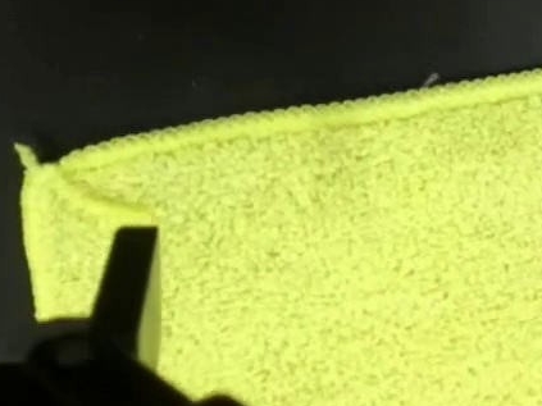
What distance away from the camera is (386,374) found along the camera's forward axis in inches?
9.51

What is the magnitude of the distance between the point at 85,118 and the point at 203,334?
0.199 ft

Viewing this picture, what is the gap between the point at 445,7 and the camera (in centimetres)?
21.2

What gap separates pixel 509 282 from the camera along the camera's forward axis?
0.24 meters

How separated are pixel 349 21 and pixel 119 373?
12.1cm

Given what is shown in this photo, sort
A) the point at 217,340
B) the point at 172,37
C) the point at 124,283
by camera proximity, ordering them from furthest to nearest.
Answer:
the point at 217,340 → the point at 172,37 → the point at 124,283

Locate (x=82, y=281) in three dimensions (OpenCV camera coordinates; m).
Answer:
(-0.045, 0.018, 0.223)

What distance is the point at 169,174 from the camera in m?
0.22

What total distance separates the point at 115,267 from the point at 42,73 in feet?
0.27

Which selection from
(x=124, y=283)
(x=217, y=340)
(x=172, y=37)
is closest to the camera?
(x=124, y=283)

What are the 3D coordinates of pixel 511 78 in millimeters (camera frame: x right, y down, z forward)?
(56, -29, 218)

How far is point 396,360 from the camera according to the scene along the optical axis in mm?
240

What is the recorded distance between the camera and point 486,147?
0.22 m

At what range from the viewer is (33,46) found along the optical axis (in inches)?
8.10

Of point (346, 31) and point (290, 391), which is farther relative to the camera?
point (290, 391)

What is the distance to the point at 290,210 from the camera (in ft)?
0.73

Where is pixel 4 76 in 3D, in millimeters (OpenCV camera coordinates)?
(-60, -29, 208)

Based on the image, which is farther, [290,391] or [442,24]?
[290,391]

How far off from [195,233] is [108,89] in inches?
1.57

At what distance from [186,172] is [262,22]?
0.127ft

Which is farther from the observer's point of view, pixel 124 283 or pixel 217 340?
pixel 217 340

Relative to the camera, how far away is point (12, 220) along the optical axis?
0.720ft

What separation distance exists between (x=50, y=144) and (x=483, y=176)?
10.2 centimetres
